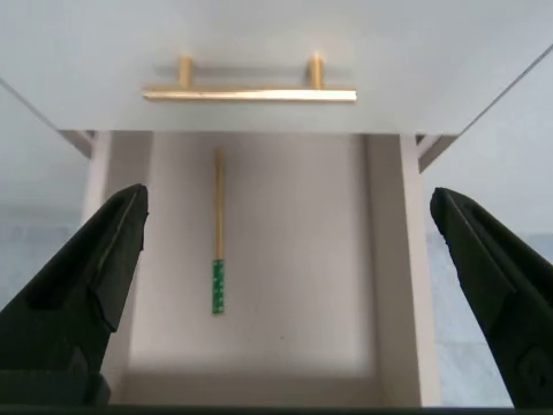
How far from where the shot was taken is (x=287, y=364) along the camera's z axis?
50.0cm

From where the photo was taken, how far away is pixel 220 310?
1.667 ft

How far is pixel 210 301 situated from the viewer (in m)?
0.52

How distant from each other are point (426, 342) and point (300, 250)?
0.662 ft

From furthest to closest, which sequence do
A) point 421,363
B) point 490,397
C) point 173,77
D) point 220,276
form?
point 490,397, point 220,276, point 421,363, point 173,77

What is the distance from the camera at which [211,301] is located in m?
0.52

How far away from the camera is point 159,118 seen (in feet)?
0.98

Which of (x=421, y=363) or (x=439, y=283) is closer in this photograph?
(x=421, y=363)

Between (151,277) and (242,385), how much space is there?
186 millimetres

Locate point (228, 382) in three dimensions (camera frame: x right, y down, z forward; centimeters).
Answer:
(-6.2, 22.9, 49.5)

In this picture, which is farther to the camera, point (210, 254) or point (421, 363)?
point (210, 254)

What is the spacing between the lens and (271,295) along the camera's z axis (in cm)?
51.8

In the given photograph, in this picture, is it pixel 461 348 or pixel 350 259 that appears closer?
pixel 350 259

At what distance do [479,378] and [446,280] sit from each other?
214 mm

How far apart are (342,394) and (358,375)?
32 millimetres

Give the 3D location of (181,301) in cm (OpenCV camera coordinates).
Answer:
(-12.7, 12.7, 50.8)

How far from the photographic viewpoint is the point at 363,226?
20.76 inches

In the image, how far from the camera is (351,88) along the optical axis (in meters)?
0.26

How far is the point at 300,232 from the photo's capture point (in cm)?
52.7

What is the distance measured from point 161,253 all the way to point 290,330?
8.01 inches

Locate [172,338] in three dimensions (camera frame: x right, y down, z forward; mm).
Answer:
(-137, 173, 495)

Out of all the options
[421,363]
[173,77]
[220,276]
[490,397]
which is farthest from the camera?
[490,397]

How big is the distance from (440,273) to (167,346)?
2.164 feet
